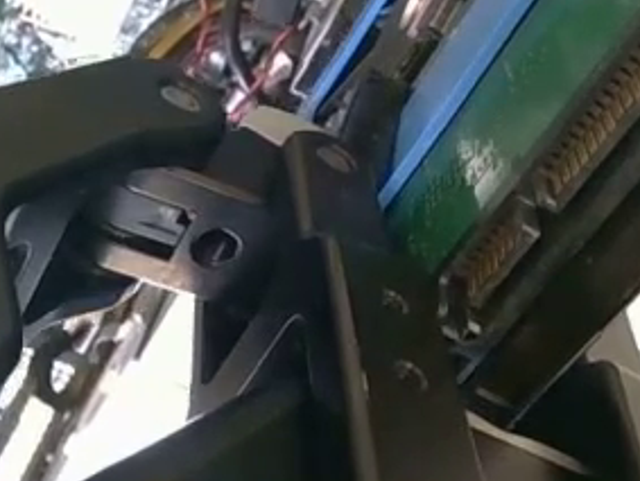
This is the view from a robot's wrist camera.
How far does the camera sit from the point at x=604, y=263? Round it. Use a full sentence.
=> The point at x=604, y=263 appears at a camera distance of 4 inches.
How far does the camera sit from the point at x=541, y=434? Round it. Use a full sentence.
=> The point at x=541, y=434 appears at a camera distance of 4 inches.
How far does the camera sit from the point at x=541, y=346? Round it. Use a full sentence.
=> The point at x=541, y=346 appears at a camera distance of 4 inches.
